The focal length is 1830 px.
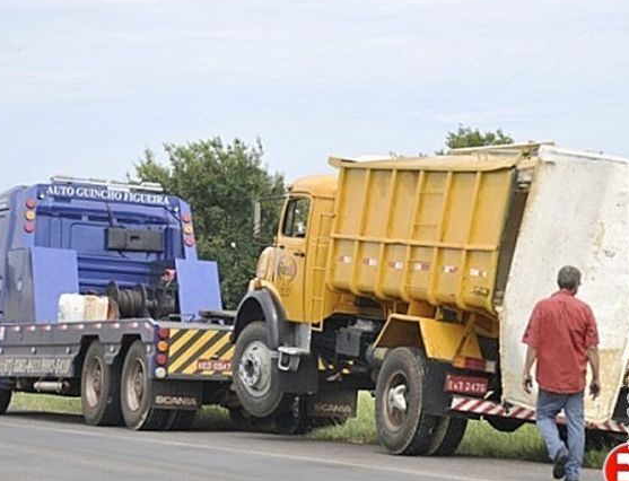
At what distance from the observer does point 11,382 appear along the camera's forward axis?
26307mm

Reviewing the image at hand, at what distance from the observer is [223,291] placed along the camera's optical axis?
49961mm

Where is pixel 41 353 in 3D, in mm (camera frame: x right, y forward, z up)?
(-3757, 25168, -1561)

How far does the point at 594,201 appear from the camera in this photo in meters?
16.8

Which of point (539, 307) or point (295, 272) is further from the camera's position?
point (295, 272)

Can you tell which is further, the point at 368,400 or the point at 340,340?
the point at 368,400

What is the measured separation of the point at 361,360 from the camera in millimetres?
20580

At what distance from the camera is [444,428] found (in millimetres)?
18513

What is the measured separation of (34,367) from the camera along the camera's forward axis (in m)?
25.2

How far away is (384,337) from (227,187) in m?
38.2

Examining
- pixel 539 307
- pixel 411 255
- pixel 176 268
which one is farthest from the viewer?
pixel 176 268

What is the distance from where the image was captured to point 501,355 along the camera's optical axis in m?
17.5

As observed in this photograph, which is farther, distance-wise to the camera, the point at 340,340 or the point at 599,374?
the point at 340,340

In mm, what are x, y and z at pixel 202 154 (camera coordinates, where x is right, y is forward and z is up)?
(-3551, 58138, 2744)

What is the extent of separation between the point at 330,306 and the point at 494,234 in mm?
3608

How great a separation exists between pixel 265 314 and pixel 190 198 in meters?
36.3

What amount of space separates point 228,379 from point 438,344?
17.1 ft

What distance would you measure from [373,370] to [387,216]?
1998 millimetres

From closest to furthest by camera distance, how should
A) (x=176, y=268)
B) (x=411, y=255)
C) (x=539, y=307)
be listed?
(x=539, y=307)
(x=411, y=255)
(x=176, y=268)

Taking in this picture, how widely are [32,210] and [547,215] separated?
10.9m

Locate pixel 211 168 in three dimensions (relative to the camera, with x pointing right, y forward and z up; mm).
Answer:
(-3234, 57613, 2257)

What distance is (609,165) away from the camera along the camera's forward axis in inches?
661

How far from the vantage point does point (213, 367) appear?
2274 centimetres
